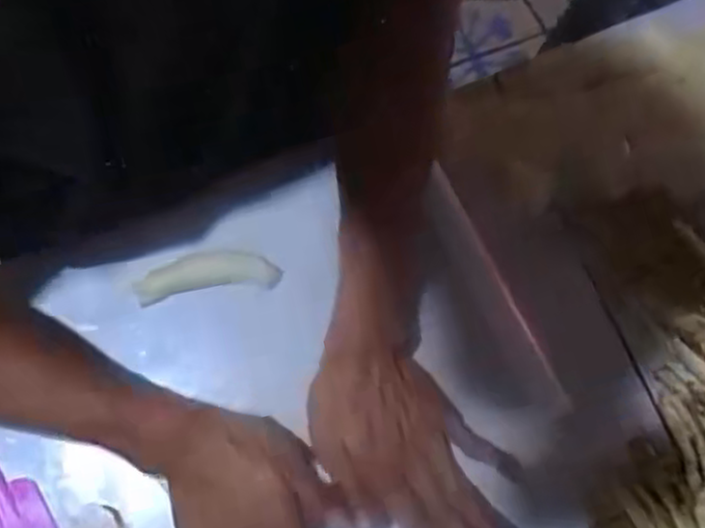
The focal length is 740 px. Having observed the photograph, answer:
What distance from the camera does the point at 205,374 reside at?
498 millimetres

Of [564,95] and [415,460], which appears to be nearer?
[415,460]

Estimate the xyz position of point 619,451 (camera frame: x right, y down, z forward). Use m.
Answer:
(0.177, 0.124, 0.491)

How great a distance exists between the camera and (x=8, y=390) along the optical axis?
457 millimetres

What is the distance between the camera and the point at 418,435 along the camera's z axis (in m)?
0.476

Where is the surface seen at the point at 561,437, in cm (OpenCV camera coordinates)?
(14.0, 11.7, 49.6)

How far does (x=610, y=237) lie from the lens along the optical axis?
0.536 meters

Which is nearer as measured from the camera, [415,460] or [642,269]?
[415,460]

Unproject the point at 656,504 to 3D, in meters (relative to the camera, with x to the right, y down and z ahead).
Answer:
(0.195, 0.154, 0.475)

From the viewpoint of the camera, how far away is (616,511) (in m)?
0.476

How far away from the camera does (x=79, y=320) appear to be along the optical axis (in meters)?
0.498

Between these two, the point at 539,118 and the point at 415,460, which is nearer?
the point at 415,460

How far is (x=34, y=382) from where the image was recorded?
1.533 feet

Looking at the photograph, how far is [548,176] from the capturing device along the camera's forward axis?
547mm

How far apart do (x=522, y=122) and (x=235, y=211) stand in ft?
0.725

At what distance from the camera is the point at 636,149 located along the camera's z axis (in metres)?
0.545

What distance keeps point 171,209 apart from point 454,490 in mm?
274

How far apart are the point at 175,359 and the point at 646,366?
323 millimetres

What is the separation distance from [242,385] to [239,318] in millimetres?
47

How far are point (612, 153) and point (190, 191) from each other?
12.04 inches

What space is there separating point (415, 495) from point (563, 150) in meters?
0.270
